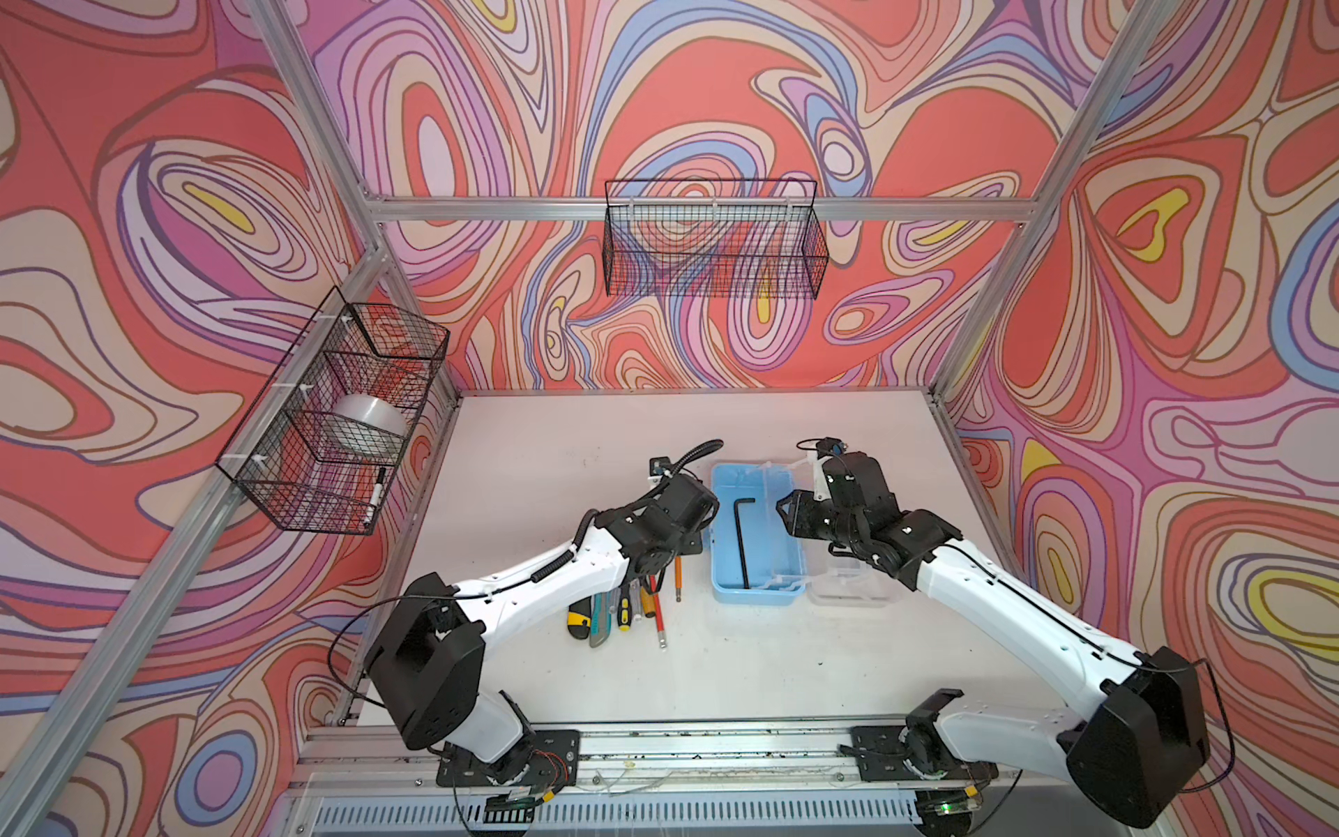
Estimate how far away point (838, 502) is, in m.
0.640
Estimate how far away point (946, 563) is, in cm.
53.2
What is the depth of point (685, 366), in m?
1.238
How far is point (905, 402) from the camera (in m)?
1.245
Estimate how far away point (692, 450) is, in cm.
65.1
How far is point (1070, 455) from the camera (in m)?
0.860
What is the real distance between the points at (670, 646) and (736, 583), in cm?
16.4
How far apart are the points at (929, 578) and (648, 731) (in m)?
0.490
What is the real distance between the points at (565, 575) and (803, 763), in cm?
51.2
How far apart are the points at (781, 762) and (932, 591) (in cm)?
39.3
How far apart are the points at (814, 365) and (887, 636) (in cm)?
63.7
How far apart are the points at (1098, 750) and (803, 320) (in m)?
0.897
